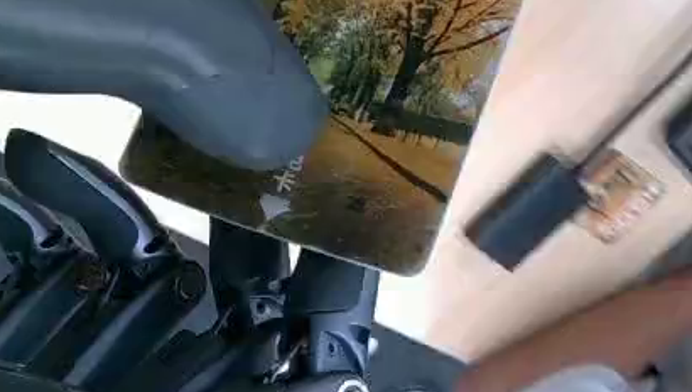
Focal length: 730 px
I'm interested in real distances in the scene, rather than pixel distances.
**Question:** Straight-line distance, point (525,340) to point (174,166)? Reply in plain English.
**Answer:** Somewhere around 481 millimetres.

**Question:** Calculate the distance from point (681,315) to point (461,227). Reply in plain English.
**Answer:** Roughly 222 millimetres in a straight line.

**Question:** Which is the closer of the two, point (473,257) or point (525,340)? Reply in plain English.
**Answer:** Point (473,257) is closer to the camera.

**Question:** Camera-to-point (681,315) range? Reply in plain English.
**Answer:** Roughly 557 millimetres from the viewpoint.

**Question:** From the camera, how far is point (539,54)? Reply in plain English.
**Answer:** Its depth is about 393 millimetres.

**Question:** From the camera, how far is point (461,227)? Reply in plain English.
**Answer:** The depth is 450 millimetres.

**Question:** How far away does point (480,276) sit from the point where this was shot? Reply in plain English.
**Answer:** The camera is 488 millimetres from point (480,276).

**Question:** Tell me how far into the scene point (174,166) sits, measured from the camera. Reply in plain English.
**Answer:** Somewhere near 128 millimetres.

